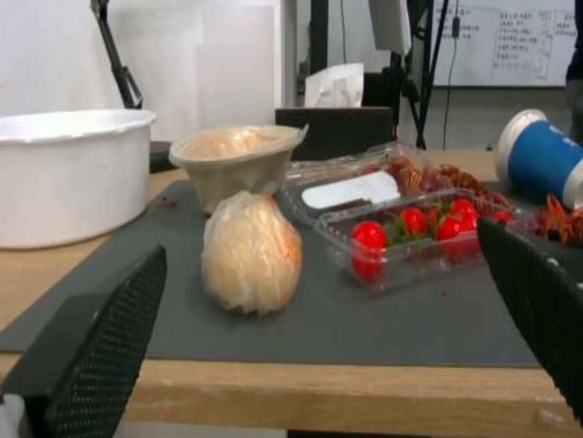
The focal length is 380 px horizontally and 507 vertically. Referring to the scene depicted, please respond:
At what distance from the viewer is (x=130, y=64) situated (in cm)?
81.9

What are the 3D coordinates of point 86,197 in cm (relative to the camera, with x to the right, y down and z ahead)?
(-21.5, -1.6, 38.8)

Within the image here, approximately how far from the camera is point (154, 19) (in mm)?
797

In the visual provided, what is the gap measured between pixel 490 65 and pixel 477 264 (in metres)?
2.51

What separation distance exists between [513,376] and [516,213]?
19.4cm

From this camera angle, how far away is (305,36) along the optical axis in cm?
258.8

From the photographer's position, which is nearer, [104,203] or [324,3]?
[104,203]

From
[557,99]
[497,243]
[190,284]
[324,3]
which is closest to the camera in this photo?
[497,243]

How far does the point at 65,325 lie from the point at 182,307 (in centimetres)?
21.5

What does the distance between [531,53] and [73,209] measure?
2.82 metres

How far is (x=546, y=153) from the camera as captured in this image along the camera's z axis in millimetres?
485

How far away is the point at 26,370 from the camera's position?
0.232 feet

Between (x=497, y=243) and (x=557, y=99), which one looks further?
(x=557, y=99)

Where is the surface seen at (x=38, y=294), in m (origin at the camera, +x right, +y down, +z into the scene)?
(-0.213, 0.048, 0.310)

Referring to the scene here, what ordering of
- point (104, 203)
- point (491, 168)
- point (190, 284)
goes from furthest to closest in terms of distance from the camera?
point (491, 168) → point (104, 203) → point (190, 284)

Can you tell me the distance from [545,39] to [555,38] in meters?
0.06

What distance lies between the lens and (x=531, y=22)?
2.37 meters

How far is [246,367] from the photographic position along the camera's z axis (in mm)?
232

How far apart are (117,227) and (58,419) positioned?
39.6cm

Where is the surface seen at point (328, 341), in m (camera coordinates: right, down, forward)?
(0.025, 0.062, 0.251)

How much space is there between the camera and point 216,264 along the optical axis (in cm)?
26.9

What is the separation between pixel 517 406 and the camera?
0.679 feet

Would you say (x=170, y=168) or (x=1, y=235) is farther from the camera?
(x=170, y=168)
